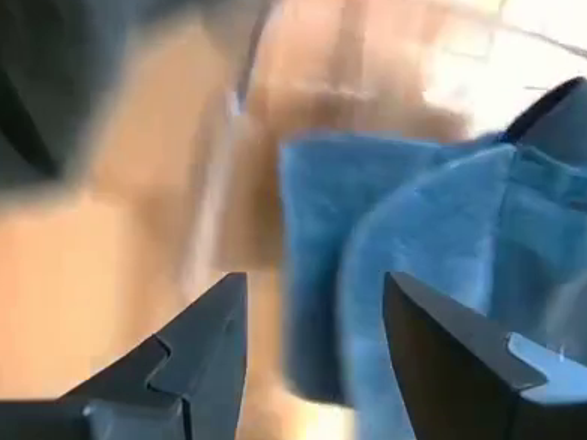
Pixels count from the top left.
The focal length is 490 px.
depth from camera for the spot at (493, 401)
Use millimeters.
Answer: 66 mm
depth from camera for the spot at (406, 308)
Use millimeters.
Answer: 93 mm
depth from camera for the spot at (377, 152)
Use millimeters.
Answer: 214 mm
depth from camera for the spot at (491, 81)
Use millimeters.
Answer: 303 mm
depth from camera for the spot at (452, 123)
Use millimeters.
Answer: 300 mm
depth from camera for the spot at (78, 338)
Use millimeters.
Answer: 241 mm
